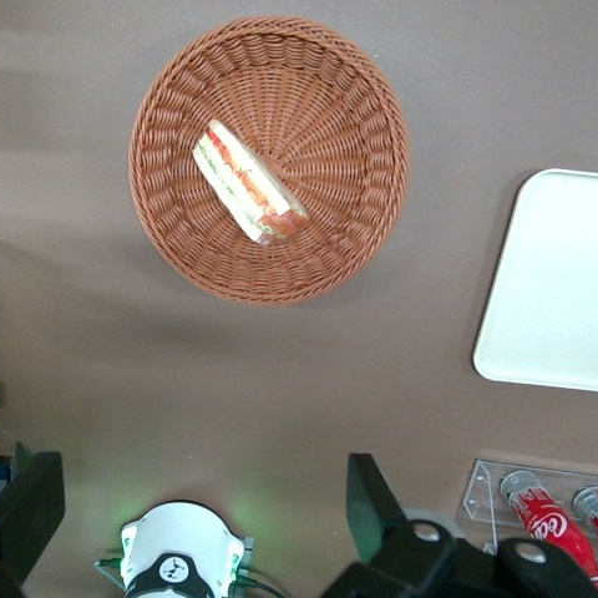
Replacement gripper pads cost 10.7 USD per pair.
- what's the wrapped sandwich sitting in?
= the round wicker basket
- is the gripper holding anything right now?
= no, nothing
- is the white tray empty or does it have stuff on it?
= empty, from what's visible
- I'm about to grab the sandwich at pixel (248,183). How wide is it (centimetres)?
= 5.6
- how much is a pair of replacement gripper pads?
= A pair of replacement gripper pads costs 10.7 USD.
